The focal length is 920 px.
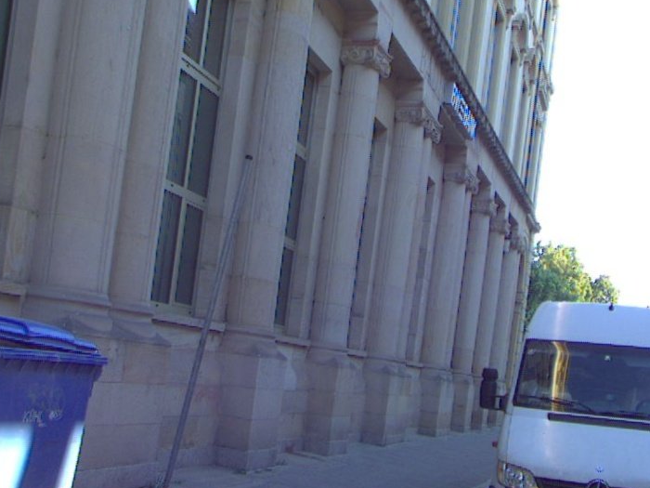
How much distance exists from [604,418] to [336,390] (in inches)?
222

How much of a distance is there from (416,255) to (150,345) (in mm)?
9846

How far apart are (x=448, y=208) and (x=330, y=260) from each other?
309 inches

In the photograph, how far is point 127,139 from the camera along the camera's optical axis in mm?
7866

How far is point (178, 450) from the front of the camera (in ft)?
31.3

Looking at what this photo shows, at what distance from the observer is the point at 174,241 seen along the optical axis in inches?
438

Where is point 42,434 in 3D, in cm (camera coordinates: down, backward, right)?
(116, -568, -180)

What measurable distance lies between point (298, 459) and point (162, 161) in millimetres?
5310

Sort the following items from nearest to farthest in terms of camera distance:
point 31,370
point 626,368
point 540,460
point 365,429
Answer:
point 31,370 → point 540,460 → point 626,368 → point 365,429

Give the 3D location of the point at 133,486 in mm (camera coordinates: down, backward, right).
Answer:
(2058, -7893, -1699)

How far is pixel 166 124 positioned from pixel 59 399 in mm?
3202

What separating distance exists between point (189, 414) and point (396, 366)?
724 centimetres

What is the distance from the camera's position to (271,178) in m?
10.9

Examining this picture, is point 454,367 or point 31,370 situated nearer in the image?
point 31,370

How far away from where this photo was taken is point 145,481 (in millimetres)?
8087

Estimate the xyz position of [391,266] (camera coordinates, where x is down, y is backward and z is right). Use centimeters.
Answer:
(40, -1648, 117)

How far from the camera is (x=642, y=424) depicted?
316 inches

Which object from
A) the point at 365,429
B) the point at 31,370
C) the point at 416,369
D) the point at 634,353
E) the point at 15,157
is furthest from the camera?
the point at 416,369

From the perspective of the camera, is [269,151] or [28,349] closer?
[28,349]

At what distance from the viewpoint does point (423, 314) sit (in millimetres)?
20533

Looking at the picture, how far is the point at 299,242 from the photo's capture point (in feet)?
44.5

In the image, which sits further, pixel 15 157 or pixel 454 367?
pixel 454 367

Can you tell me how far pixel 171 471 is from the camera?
8.18 meters
